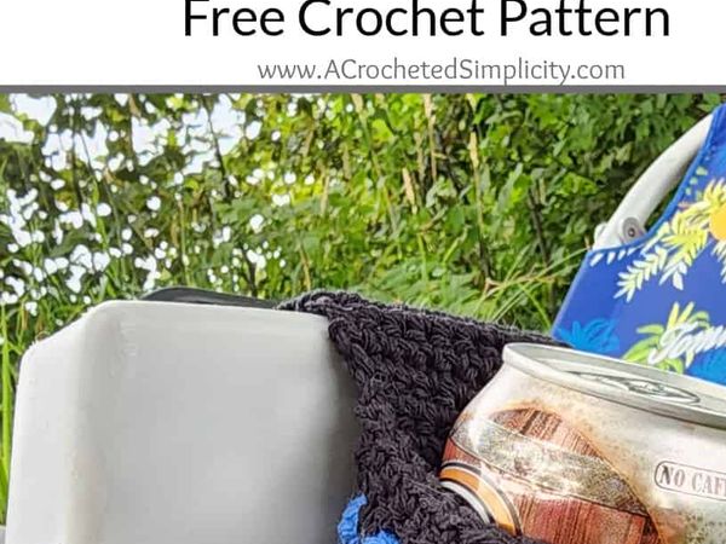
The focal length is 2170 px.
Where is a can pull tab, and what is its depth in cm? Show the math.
Position in the image: (641, 387)
Edges: (575, 371), (699, 399)
Apparent size = √((699 − 575)² + (399 − 371)²) = 127 px
Physical size ≈ 2.3 cm
Distance from the camera = focal length × physical size ÷ apparent size = 2170 × 2.3 ÷ 127 = 39.3 cm
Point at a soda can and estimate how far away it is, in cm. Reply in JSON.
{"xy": [637, 467], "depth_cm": 38.0}
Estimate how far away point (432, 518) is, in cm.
38.8
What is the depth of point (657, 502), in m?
0.38
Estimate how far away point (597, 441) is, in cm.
38.1
